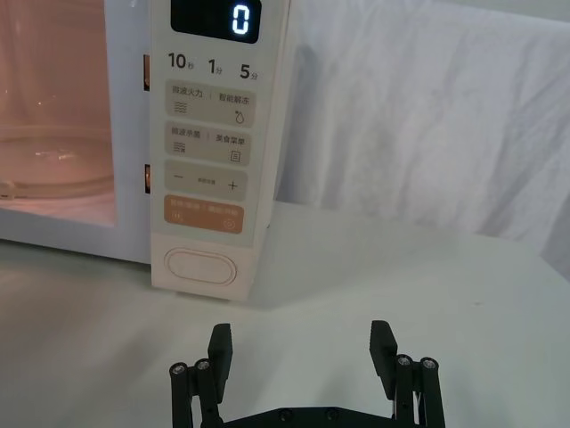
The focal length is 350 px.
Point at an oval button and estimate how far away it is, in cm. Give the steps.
Position in the image: (202, 266)
Endpoints: (165, 261), (235, 272)
Span in pixels = sqrt((235 - 165)**2 + (272 - 261)**2) = 71 px
Physical span ~ 5.5 cm
Depth = focal length * physical span / span in pixels = 350 * 5.5 / 71 = 27.1 cm
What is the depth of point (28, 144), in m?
0.427
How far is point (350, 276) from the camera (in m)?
0.372
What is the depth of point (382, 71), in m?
0.520
